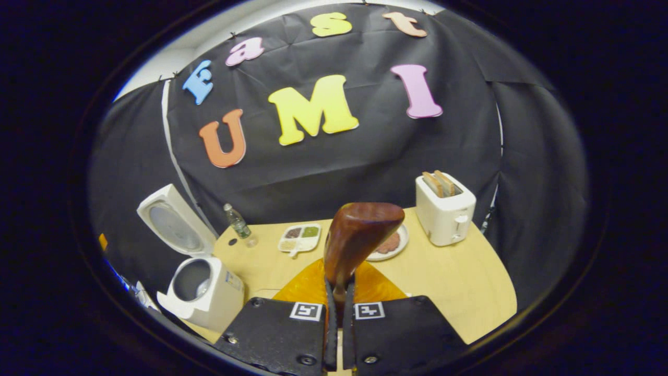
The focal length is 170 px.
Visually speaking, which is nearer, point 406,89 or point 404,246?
point 404,246

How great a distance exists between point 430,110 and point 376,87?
259 millimetres

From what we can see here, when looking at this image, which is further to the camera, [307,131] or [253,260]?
[307,131]

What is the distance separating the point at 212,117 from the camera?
0.591 metres

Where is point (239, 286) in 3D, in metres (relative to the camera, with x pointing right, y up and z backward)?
(-0.285, -0.320, -0.351)

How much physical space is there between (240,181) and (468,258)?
3.319ft

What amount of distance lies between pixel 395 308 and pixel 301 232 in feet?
2.041

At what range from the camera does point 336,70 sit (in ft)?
1.814

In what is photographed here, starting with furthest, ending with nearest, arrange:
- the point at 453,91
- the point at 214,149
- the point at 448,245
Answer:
the point at 214,149
the point at 453,91
the point at 448,245

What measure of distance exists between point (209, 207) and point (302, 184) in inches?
26.19

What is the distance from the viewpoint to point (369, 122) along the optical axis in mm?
632

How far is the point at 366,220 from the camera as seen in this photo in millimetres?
73

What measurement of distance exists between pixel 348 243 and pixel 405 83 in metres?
0.765

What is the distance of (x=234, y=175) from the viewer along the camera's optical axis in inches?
29.76

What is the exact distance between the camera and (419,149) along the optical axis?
641 mm

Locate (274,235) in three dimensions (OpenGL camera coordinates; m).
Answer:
(-0.276, -0.224, -0.687)

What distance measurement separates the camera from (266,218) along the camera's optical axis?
0.854 meters

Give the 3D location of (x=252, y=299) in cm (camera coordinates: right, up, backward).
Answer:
(-4.4, -6.5, -6.2)

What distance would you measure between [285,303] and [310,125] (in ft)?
2.377

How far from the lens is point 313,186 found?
0.767m

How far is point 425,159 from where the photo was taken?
2.141 ft

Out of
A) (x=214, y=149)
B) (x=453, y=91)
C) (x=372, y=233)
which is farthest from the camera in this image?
(x=214, y=149)

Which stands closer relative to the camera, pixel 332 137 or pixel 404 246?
pixel 404 246
